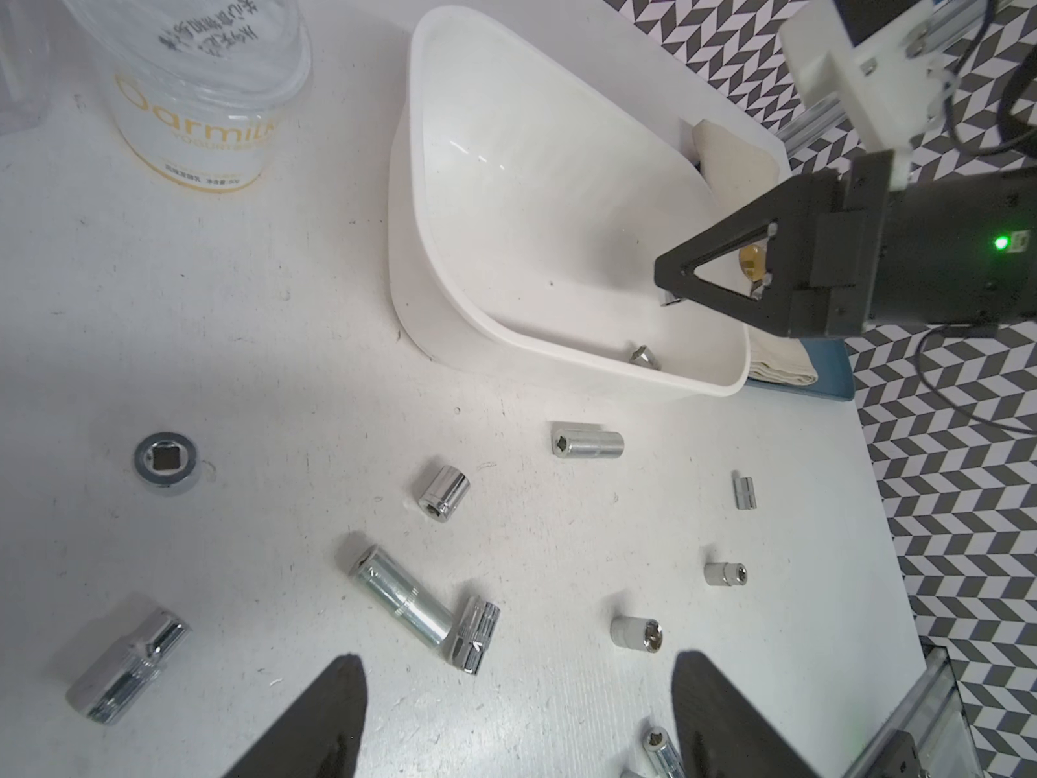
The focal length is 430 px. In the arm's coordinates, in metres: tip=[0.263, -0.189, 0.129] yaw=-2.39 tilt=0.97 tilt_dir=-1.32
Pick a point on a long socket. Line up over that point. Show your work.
Long socket: pixel (402, 595)
Spot straight below the gripper: (336, 615)
Offset right in the image ≈ 0.021 m
Offset up in the image ≈ 0.008 m
Image right, in the arm's axes = (cos(yaw), sin(yaw)) = (cos(-2.39), sin(-2.39)) = (-0.731, -0.683)
Image up, in the arm's axes = (-sin(yaw), cos(yaw)) = (0.683, -0.731)
Move = offset right × image right + offset up × image up = 0.021 × (-0.731, -0.683) + 0.008 × (0.683, -0.731) = (-0.010, -0.020) m
New position = tip + move = (0.263, -0.189) + (-0.010, -0.020) = (0.253, -0.209) m
Distance to move = √((-0.010)² + (-0.020)²) = 0.022 m
Lined up before moving (within 0.02 m)? 0.022 ≥ 0.02, so no
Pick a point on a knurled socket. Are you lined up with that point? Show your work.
Knurled socket: pixel (476, 627)
Spot straight below the gripper: (336, 615)
Offset right in the image ≈ 0.060 m
Offset up in the image ≈ -0.006 m
Image right, in the arm's axes = (cos(yaw), sin(yaw)) = (cos(-2.39), sin(-2.39)) = (-0.731, -0.683)
Image up, in the arm's axes = (-sin(yaw), cos(yaw)) = (0.683, -0.731)
Move = offset right × image right + offset up × image up = 0.060 × (-0.731, -0.683) + (-0.006) × (0.683, -0.731) = (-0.048, -0.037) m
New position = tip + move = (0.263, -0.189) + (-0.048, -0.037) = (0.215, -0.226) m
Distance to move = √((-0.048)² + (-0.037)²) = 0.061 m
Lined up (within 0.02 m)? 0.061 ≥ 0.02, so no
